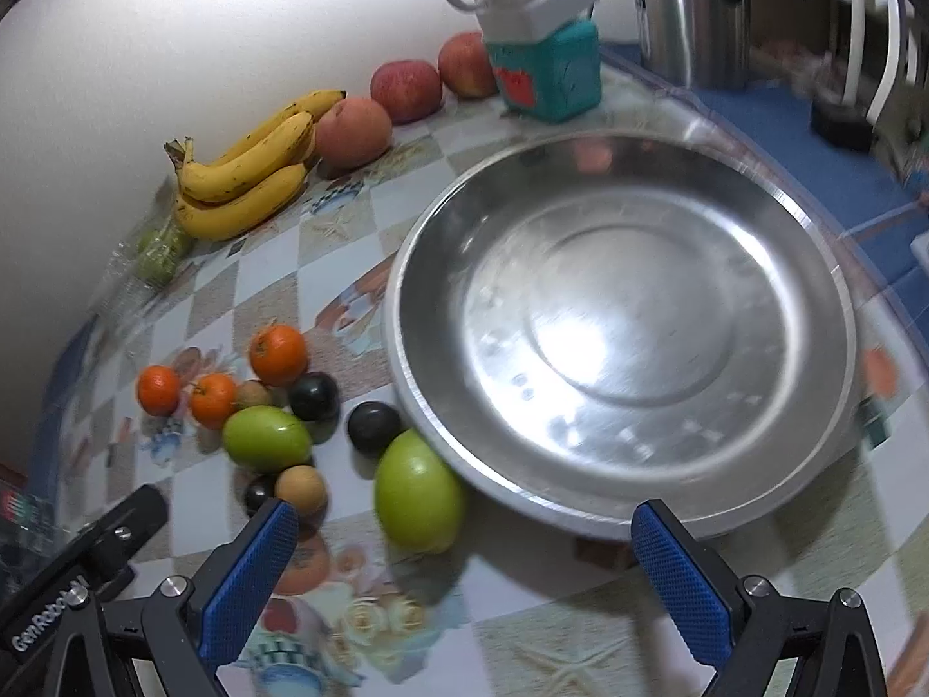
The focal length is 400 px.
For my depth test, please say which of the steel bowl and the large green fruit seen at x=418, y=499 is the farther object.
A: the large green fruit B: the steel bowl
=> B
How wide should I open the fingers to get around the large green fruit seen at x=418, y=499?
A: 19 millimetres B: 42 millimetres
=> B
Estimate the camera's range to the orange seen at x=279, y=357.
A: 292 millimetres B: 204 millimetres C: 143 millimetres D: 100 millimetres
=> B
